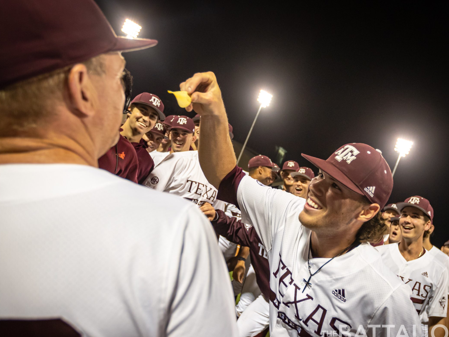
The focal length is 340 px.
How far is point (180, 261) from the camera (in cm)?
32.5
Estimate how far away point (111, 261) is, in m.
0.319
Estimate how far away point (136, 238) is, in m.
0.323
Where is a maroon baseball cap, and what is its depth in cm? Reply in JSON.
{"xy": [359, 170], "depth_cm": 83.6}
